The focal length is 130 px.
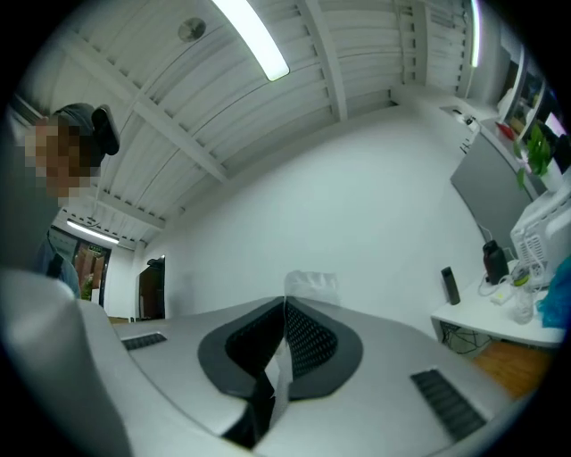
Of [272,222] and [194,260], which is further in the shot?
[194,260]

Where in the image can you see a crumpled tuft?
(312, 286)

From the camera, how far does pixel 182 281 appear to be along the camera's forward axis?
1.423 m

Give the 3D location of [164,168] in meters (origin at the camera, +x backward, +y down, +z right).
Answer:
(-1.350, -0.795, -1.595)

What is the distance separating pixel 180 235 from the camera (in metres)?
1.789

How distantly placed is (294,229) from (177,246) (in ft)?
6.175

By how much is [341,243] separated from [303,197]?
48.8 cm

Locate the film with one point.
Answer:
[278, 379]

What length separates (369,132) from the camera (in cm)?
106.1

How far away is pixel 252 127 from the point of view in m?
1.299

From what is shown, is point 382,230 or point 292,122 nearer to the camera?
point 382,230

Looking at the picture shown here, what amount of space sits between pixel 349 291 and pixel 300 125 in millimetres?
1776

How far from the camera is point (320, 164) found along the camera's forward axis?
45.81 inches

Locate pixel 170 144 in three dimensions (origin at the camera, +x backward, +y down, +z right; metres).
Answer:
(-1.133, -0.977, -1.323)

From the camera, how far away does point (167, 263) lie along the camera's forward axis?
5.749 feet

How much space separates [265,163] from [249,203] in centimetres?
55.2

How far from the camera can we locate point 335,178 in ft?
3.457

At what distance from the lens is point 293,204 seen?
3.696ft
